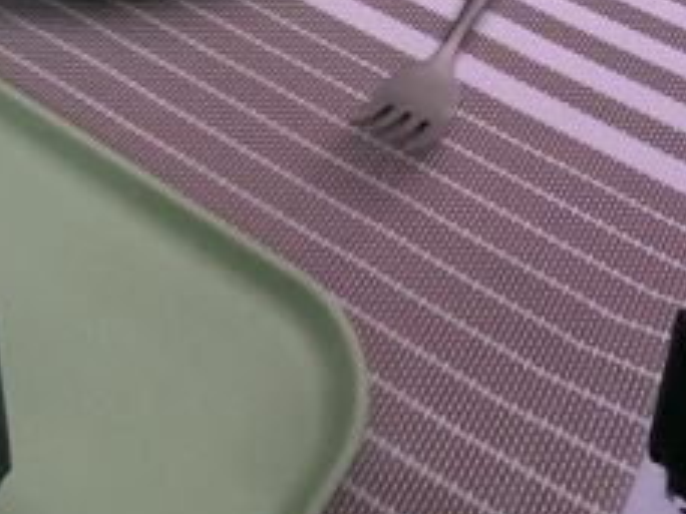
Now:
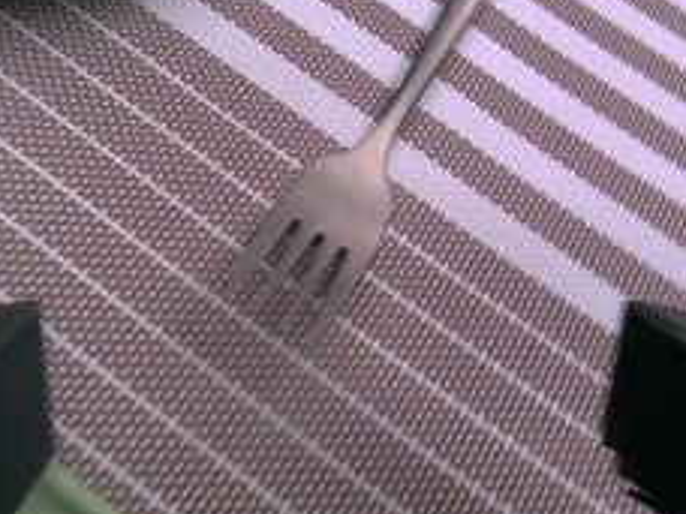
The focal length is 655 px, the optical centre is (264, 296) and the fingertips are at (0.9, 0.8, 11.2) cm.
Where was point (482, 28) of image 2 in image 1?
out of view
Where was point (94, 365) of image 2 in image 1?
[246, 195]
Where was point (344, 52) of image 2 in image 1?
[415, 0]
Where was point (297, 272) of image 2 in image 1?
[391, 139]
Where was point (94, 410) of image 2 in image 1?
[248, 220]
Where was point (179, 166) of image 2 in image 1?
[302, 79]
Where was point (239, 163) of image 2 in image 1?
[345, 76]
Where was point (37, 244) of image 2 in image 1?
[202, 126]
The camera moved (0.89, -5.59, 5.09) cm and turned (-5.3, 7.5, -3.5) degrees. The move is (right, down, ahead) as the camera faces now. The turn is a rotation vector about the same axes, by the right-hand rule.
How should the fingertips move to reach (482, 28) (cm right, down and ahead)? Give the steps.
In image 1: out of view, so can't triangulate
Depth by eye ≈ 17.3 cm
Right of the camera = (x - centre x) · depth / focal length = (482 - 264) · 17.3 / 655 = 5.8 cm
Down from the camera = (y - centre y) · depth / focal length = (28 - 296) · 17.3 / 655 = -7.1 cm
Offset = (right, down, depth) - fingertips = (5.8, -7.1, 17.3) - (0.9, 0.8, 11.2) = (4.9, -7.9, 6.1) cm
Between the fingers? no
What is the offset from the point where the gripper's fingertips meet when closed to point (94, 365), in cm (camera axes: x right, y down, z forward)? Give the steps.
In image 1: (246, 195)
Lens distortion: small
Without the rotation = (246, 195) rotated by (5.3, -7.5, 3.5) degrees = (167, 127)
Shift in y = 127 - 365 = -238 px
Pixels from centre = 127 - 296 = -169 px
Depth = (focal length · move down - pixels from centre · move ahead) / shift = (655 · (-5.59) - (-169) · 5.09) / (-238) = (-3661.45 - (-860.21)) / (-238) = -2801.24 / (-238) = 11.8 cm
Right of the camera = (x - centre x) · depth / focal length = (94 - 264) · 11.8 / 655 = -3.1 cm
Down from the camera = (y - centre y) · depth / focal length = (365 - 296) · 11.8 / 655 = 1.2 cm
Offset = (right, down, depth) - fingertips = (-3.1, 1.2, 11.8) - (0.9, 0.8, 11.2) = (-4.0, 0.4, 0.6) cm
Between the fingers? maybe
